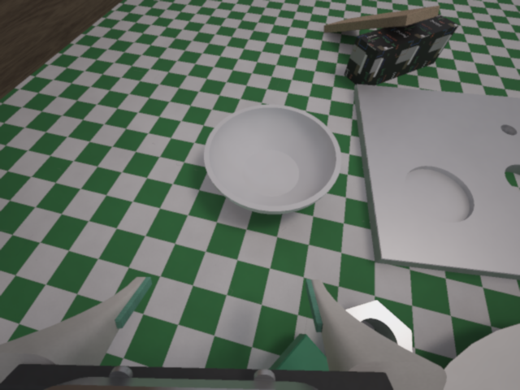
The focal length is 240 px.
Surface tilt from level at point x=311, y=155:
40°
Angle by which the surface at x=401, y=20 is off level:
90°
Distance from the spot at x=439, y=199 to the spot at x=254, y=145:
16.3 cm
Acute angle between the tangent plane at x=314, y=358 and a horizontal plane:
0°
